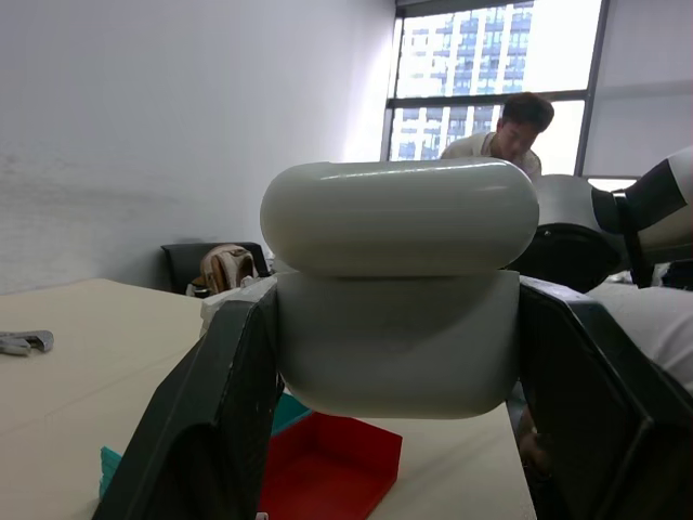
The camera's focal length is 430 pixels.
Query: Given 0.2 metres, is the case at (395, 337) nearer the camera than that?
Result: Yes
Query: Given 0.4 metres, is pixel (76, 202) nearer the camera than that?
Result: No
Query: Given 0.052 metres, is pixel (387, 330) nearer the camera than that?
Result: No
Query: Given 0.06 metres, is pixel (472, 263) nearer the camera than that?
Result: No
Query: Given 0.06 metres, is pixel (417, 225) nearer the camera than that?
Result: No
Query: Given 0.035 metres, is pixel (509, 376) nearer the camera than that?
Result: No
